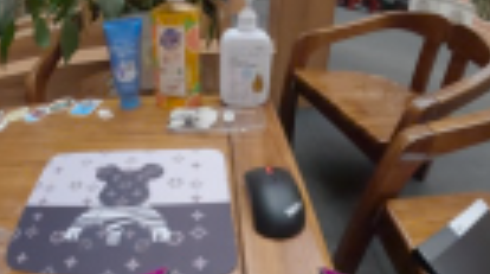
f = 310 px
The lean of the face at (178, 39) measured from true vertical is 2°.
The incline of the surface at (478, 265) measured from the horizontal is 1°.
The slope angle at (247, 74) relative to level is 88°.
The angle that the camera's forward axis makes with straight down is 59°.
